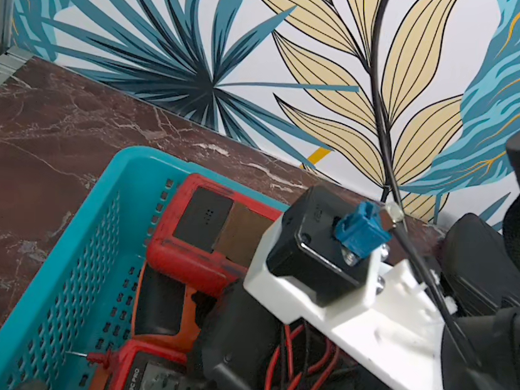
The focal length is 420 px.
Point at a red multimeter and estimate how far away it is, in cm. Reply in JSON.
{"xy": [211, 228], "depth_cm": 33.1}
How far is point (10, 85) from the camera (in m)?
0.543
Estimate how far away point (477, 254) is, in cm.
60.0
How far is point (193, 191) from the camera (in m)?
0.349
